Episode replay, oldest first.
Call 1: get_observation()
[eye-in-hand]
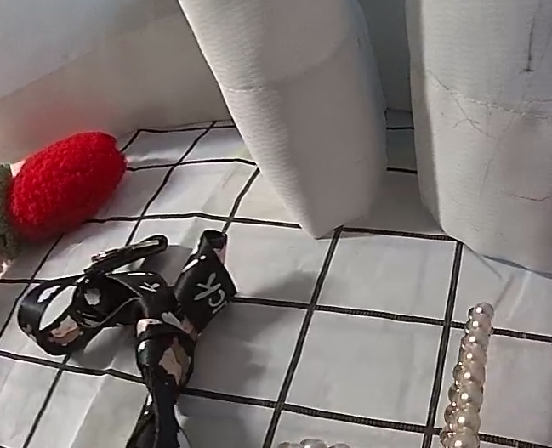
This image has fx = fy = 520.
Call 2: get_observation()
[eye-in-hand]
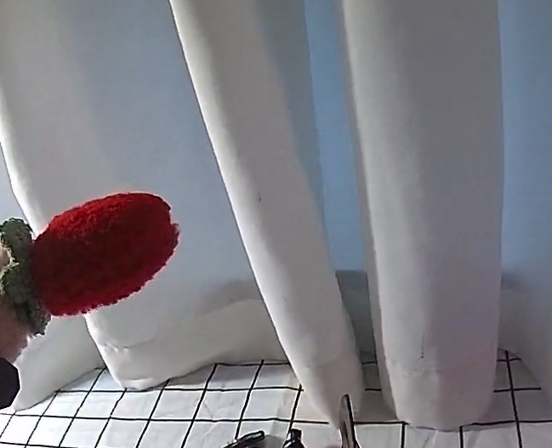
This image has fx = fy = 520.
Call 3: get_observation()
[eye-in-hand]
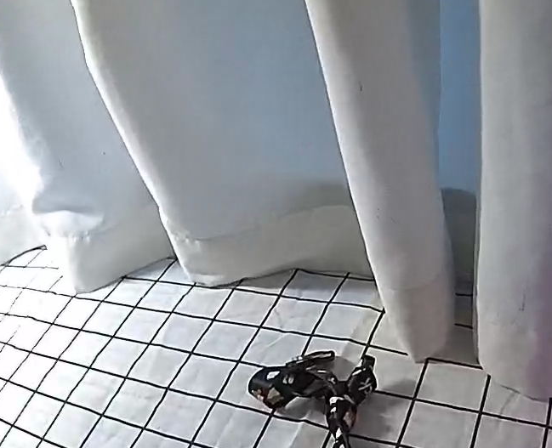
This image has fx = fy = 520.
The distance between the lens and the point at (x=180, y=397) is 15.0 in.
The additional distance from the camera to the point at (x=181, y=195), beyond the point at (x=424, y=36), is 5.8 in.
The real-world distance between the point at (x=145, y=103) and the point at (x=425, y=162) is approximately 7.9 in.
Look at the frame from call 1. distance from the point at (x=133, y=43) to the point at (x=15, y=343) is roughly 6.1 in
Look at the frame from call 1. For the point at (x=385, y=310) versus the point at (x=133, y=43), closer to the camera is the point at (x=385, y=310).
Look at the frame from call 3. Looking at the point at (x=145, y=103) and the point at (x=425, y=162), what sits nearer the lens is the point at (x=425, y=162).
